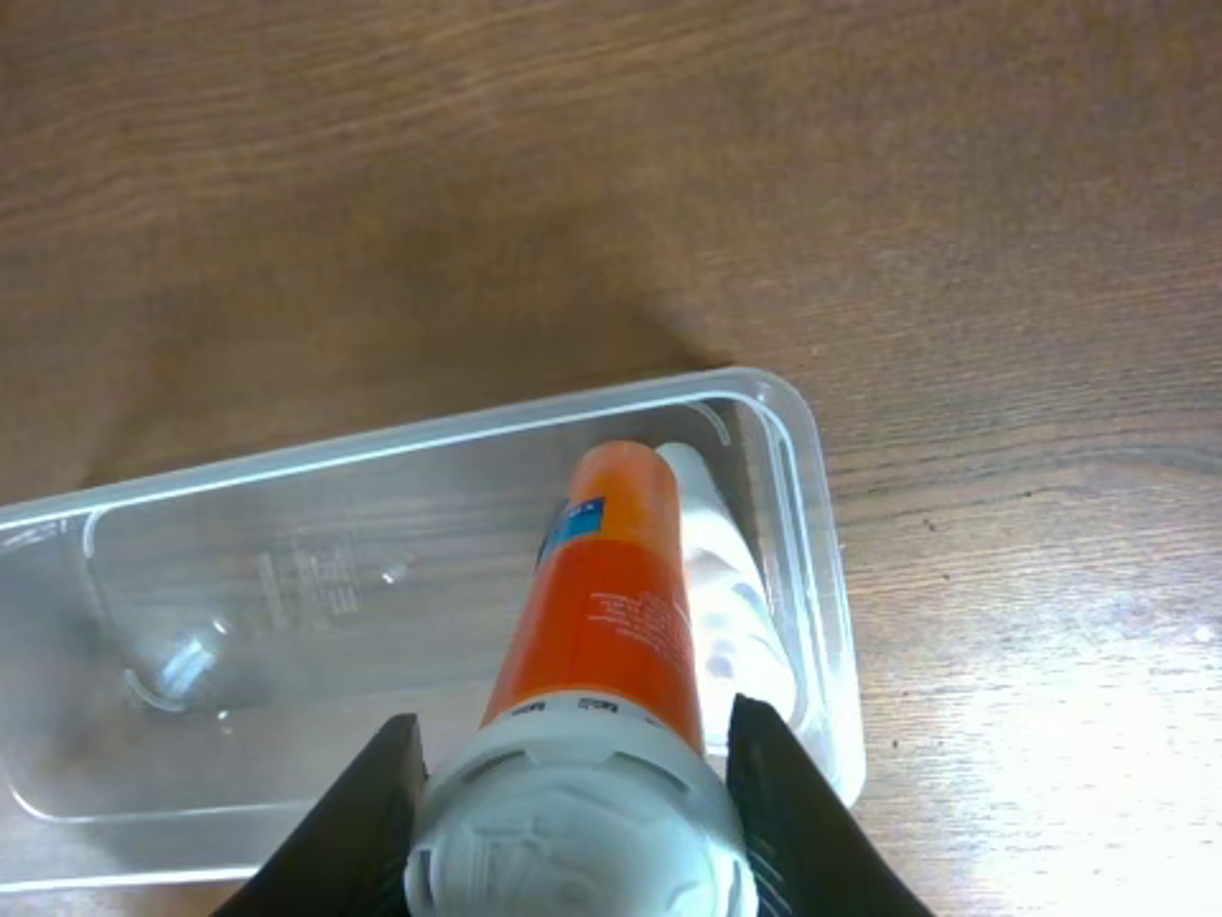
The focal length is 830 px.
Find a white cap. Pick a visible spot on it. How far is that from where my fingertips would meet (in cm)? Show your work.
Where the fingertips would meet: pixel (533, 759), depth ≈ 9.5 cm
White cap: pixel (579, 824), depth ≈ 7.3 cm
Forward = object depth − fingertip depth = 7.3 − 9.5 = -2.2 cm
Right of the fingertips ≈ 0.4 cm
Down from the fingertips ≈ -0.2 cm
Straight-line distance = √(forward² + right² + down²) = √((-2.2)² + 0.4² + (-0.2)²) = 2.2 cm
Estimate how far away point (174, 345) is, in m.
0.334
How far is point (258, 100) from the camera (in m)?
0.308
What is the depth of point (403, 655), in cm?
34.8
